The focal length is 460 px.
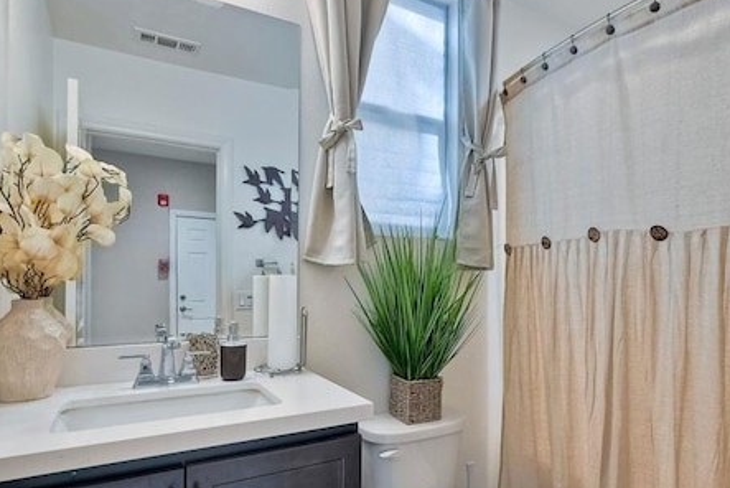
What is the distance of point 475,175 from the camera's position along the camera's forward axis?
6.19 ft

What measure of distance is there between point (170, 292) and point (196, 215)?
0.26 metres

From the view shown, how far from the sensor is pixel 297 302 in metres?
1.60

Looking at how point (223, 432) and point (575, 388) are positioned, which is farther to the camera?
point (575, 388)

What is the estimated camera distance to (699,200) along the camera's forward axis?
1.20 m

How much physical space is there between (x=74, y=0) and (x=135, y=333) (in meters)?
0.98

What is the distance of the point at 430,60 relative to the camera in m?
2.01

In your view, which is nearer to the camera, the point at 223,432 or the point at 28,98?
the point at 223,432

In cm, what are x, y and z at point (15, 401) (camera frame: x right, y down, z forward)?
(-85, 39, 123)

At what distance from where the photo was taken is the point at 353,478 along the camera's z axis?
1130mm

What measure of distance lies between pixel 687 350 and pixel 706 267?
0.24 m

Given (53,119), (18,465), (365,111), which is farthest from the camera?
(365,111)

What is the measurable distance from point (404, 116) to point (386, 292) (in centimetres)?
74

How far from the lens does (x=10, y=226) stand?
1.21 meters

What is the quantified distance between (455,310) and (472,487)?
864 millimetres

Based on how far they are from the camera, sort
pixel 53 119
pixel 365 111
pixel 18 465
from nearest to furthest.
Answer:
pixel 18 465 → pixel 53 119 → pixel 365 111

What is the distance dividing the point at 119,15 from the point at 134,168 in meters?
0.46

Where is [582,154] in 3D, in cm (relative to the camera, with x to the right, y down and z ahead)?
(77, -32, 158)

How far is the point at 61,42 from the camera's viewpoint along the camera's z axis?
1.49 meters

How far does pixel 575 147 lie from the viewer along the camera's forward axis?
1.61 meters

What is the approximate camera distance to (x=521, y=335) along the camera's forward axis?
72.1 inches

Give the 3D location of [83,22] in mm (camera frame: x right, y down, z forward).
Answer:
(-806, -639, 1508)

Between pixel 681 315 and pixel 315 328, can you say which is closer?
pixel 681 315
